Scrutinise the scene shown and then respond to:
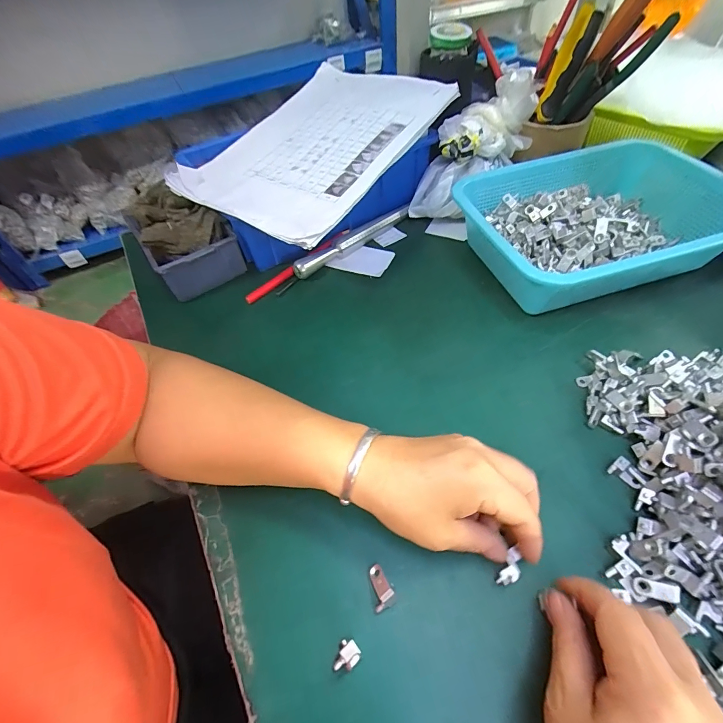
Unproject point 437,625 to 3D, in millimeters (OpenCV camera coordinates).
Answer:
(47, 163, 222)

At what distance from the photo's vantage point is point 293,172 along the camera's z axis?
0.41m

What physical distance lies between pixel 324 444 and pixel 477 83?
0.60m

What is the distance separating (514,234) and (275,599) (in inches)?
14.36

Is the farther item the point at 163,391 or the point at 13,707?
the point at 163,391

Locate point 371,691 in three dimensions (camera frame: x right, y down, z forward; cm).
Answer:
(0.6, 19.0, 20.7)

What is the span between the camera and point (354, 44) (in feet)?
5.30

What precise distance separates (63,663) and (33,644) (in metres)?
0.02

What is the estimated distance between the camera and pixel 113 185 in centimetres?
208.9

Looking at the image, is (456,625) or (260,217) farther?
(260,217)

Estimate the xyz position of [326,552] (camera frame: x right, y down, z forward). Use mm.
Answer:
(-24, 133, 250)

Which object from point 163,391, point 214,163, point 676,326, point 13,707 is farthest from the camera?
point 214,163

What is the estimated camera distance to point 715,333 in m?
0.34

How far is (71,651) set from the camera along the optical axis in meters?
0.18

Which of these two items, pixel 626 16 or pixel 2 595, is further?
pixel 626 16

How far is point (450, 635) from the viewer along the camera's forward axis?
0.717ft

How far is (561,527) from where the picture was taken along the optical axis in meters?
0.25

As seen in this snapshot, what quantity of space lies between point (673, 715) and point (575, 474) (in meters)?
0.15

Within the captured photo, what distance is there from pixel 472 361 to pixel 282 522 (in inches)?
8.55

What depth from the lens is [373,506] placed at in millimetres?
219

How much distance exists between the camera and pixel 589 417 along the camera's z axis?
0.29 meters

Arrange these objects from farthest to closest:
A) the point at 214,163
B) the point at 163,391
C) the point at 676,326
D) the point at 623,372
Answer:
the point at 214,163 > the point at 676,326 > the point at 623,372 > the point at 163,391

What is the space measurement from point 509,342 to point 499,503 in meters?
0.20
